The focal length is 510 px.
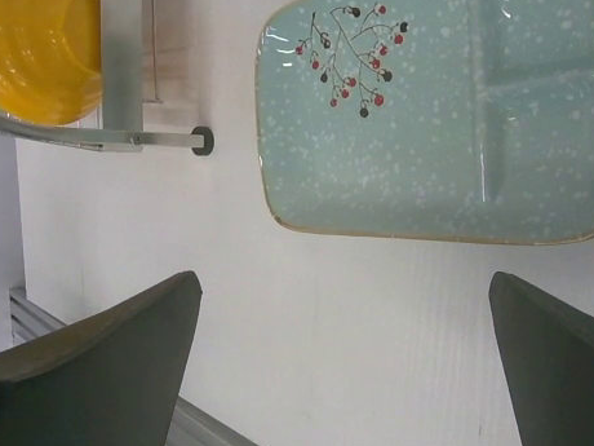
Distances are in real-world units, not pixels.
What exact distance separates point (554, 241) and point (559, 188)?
0.076 ft

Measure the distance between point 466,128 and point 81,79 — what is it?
0.265 meters

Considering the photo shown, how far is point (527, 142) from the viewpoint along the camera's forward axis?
21.5 cm

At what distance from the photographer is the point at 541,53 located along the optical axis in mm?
208

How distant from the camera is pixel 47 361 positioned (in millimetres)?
85

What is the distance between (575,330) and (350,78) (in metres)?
0.224

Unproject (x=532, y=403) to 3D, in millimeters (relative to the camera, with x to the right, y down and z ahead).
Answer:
(55, 42, 112)

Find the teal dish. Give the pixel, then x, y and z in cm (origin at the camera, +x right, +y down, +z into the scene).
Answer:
[447,106], at (7.5, -5.8, 24.5)

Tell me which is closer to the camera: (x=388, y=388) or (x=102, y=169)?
(x=388, y=388)

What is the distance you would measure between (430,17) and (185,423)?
0.407 metres

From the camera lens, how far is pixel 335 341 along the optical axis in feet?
1.074

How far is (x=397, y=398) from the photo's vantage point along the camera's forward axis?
0.294m

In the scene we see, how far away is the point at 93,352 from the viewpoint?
93 mm

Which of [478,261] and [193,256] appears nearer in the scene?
[478,261]

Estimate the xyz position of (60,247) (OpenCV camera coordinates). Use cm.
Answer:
(-30.4, 3.2, 67.8)

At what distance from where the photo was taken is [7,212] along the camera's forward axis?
0.802 meters

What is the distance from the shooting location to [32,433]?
0.076 metres

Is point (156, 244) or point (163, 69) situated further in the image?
point (156, 244)
